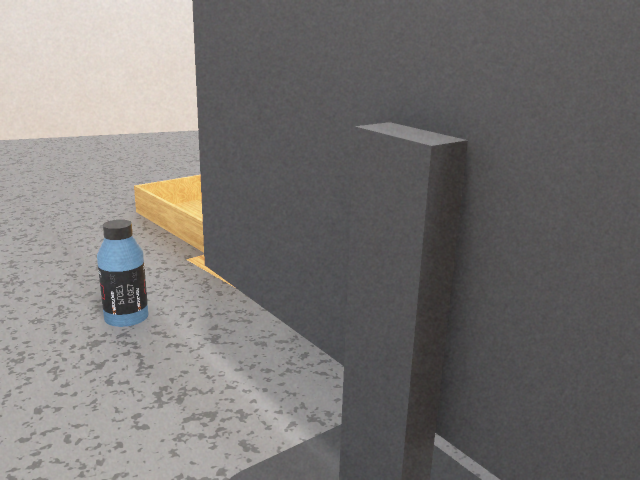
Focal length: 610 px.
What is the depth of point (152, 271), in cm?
82.1
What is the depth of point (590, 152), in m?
0.247
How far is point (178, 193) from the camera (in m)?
1.086
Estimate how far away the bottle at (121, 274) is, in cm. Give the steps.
Actual span ≈ 11.7 cm
Opposite edges: (116, 220), (127, 325)
Apparent span = √((127 - 116)² + (325 - 220)²) = 106 px
Depth = focal length × actual span / apparent span = 610 × 11.7 / 106 = 67.3 cm
